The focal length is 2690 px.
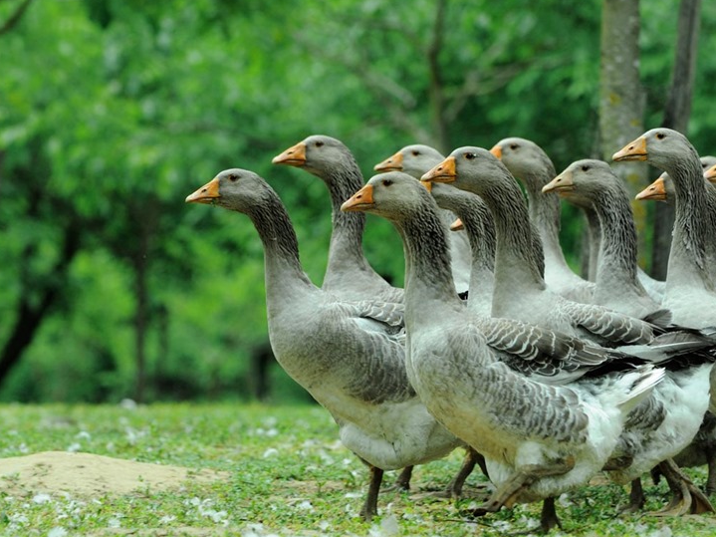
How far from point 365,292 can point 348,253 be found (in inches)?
18.7

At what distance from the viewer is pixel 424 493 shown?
18680 mm

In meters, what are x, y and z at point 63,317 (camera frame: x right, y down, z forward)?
(-6.05, 1.00, 55.34)

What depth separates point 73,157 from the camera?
1586 inches

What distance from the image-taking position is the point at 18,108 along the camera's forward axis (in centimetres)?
4448

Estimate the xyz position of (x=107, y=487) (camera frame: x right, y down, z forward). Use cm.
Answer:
(-160, 140, 1719)

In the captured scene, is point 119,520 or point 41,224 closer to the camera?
point 119,520

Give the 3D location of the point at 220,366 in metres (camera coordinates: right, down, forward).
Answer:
(-3.55, 2.52, 69.64)

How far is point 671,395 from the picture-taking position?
16003 millimetres

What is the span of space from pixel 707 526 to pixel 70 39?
114ft

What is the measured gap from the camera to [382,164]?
20.2 m

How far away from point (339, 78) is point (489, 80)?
14.5ft

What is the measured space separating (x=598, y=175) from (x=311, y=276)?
2245 cm

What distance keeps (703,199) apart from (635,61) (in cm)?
621

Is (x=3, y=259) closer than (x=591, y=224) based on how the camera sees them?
No

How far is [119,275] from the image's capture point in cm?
6232

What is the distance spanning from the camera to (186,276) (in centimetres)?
5345

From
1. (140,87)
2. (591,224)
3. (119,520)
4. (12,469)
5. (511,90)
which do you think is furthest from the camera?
(140,87)

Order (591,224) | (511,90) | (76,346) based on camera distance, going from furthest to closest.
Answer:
(76,346) → (511,90) → (591,224)

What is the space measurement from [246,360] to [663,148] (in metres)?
50.9

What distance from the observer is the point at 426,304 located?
593 inches

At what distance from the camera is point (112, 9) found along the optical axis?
3336 centimetres

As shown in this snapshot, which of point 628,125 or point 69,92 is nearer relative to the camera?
point 628,125
